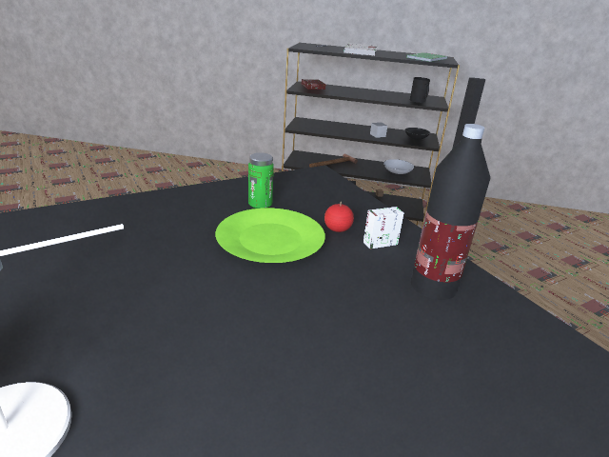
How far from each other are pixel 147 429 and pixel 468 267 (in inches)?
26.46

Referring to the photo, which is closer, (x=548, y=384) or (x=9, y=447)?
(x=9, y=447)

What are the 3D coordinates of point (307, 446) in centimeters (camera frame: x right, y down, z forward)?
(0.4, 26.5, 53.8)

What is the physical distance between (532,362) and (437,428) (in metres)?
0.22

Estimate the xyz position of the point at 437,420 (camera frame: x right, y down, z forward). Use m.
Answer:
(0.175, 0.253, 0.583)

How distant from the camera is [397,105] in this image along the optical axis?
7.438ft

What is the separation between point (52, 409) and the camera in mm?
543

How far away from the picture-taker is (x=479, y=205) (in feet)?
2.38

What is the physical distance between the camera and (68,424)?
1.740ft

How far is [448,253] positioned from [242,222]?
45.8cm

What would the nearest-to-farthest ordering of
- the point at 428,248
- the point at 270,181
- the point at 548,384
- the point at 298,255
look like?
the point at 548,384 → the point at 428,248 → the point at 298,255 → the point at 270,181

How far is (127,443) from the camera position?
52.6cm

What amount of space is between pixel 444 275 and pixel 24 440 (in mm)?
655

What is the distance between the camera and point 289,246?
933 mm

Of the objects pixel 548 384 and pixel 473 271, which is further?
pixel 473 271

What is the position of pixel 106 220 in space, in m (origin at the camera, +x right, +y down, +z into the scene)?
(-0.442, -0.018, 0.984)

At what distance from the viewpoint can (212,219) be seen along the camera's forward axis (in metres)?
1.02

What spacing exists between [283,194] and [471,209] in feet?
1.81

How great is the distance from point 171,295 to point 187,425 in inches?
10.54

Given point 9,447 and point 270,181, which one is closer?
point 9,447

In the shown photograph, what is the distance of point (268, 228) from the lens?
995 mm

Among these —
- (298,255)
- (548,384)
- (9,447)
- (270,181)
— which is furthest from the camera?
(270,181)

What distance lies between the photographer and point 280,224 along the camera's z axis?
1014 millimetres
